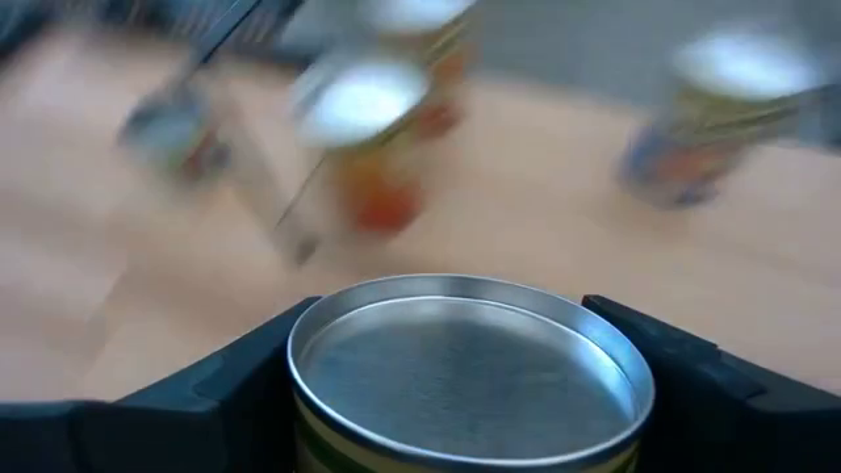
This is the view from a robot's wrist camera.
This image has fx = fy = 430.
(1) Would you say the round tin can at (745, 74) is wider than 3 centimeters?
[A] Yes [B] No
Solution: [A]
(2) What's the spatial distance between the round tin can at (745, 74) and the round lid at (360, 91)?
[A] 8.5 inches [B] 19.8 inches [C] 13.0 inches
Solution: [A]
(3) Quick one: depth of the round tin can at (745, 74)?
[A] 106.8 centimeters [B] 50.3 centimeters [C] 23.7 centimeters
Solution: [C]
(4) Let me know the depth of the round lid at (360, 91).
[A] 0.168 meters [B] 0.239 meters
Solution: [B]
